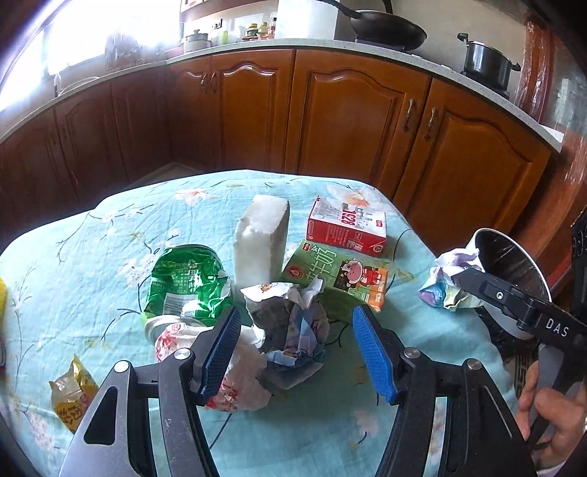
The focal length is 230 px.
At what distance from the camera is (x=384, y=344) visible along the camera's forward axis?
0.267 ft

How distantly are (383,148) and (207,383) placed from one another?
75.8 centimetres

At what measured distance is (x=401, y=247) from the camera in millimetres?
253

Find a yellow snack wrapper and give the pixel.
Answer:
(73, 400)

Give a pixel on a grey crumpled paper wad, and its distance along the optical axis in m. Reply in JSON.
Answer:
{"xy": [293, 330], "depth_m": 0.133}

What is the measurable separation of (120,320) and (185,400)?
0.547ft

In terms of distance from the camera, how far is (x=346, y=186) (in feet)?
1.119

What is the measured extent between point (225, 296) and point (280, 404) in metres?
0.089

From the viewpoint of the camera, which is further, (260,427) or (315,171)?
(315,171)

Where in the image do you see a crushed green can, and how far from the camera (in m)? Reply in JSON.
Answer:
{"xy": [187, 282], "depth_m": 0.168}

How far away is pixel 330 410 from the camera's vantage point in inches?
5.22

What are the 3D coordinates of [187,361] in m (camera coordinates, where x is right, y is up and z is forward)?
(-0.040, -0.040, 0.068)

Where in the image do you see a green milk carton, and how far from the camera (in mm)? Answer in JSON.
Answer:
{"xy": [341, 275], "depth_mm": 188}

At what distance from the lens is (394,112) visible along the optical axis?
54.9 centimetres

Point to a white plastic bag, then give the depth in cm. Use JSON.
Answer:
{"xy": [234, 382], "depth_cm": 10.4}

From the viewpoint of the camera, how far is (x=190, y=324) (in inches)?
5.19

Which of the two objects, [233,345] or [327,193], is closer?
[233,345]

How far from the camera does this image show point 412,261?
0.240m

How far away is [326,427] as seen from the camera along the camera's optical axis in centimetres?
12.3

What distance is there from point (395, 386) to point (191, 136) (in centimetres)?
136.6

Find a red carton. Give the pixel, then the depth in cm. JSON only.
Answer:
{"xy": [349, 228], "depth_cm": 22.9}

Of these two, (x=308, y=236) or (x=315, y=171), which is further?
(x=315, y=171)

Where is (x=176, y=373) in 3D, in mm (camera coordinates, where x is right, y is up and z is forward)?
(-41, -41, 61)
